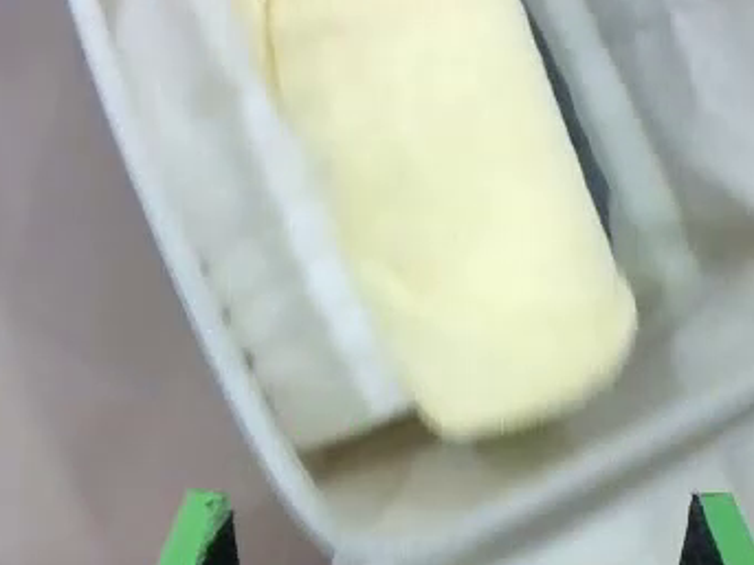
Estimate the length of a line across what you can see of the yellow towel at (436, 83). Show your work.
Actual size ≈ 7.7 cm
Opposite edges: (299, 144), (535, 41)
Apparent size = √((535 - 299)² + (144 - 41)²) = 257 px
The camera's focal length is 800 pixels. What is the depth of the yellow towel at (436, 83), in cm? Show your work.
Distance = focal length · actual size / apparent size = 800 · 7.7 / 257 = 24.0 cm
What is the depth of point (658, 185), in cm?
36.7
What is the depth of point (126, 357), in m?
0.323
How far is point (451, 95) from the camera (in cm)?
22.1
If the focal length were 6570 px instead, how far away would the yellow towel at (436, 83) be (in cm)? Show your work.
Distance = focal length · actual size / apparent size = 6570 · 7.7 / 257 = 196.8 cm
